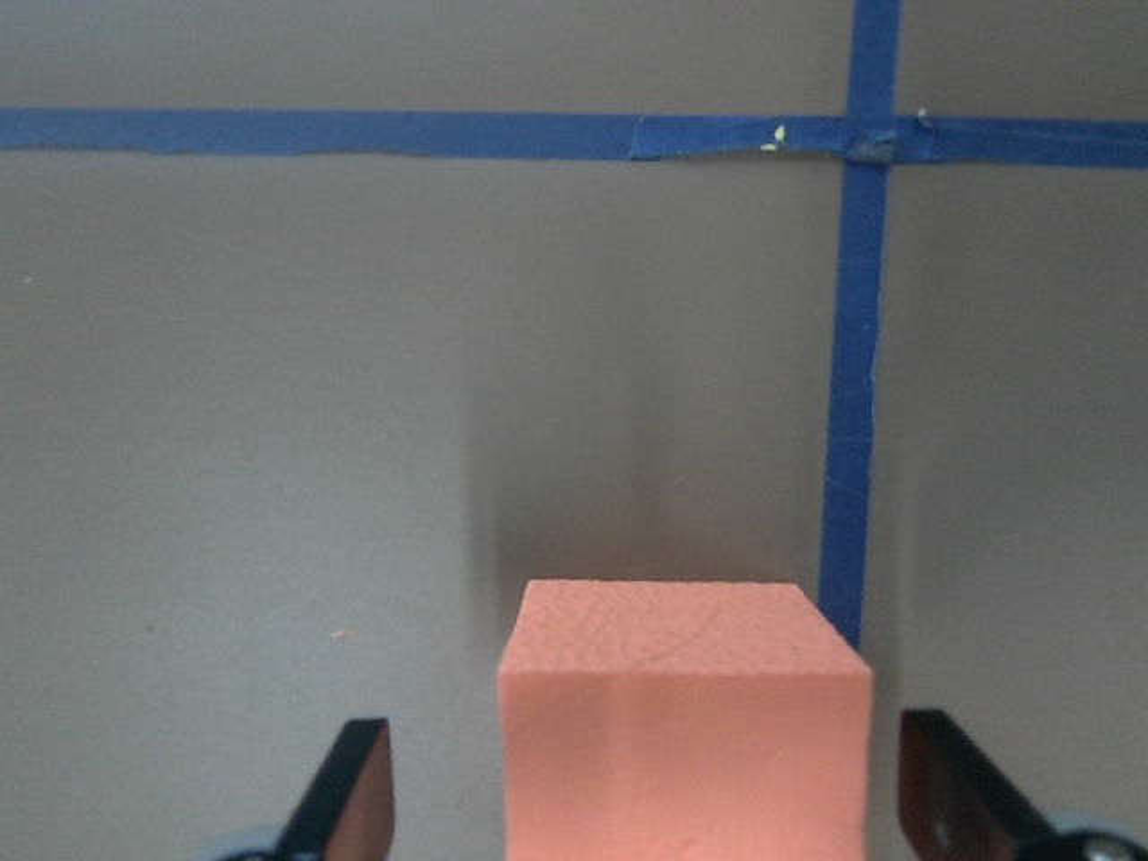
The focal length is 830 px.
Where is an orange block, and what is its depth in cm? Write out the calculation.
Pixel: (687, 718)
Edge pixels: (503, 721), (869, 721)
Apparent span = 869 - 503 = 366 px
Actual span ~ 5.6 cm
Distance from the camera = focal length * actual span / apparent span = 830 * 5.6 / 366 = 12.7 cm
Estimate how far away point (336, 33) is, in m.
0.180
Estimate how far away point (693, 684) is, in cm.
12.7
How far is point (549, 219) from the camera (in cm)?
18.2
